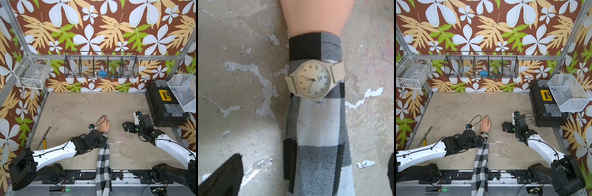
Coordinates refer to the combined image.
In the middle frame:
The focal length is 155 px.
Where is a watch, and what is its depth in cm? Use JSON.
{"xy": [314, 79], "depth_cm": 13.2}
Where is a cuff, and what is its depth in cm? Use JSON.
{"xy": [314, 47], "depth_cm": 13.8}
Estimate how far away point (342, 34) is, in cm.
21.4
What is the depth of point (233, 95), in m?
0.15
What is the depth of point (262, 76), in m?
0.16
